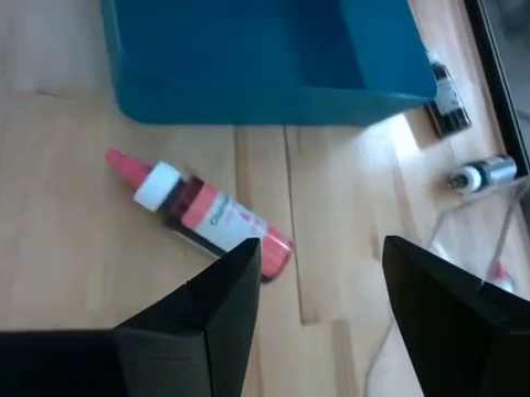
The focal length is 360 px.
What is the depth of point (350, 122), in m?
0.323
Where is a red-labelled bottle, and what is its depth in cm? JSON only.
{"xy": [201, 213], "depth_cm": 19.9}
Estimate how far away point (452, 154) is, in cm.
41.7
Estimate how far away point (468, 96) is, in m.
0.481
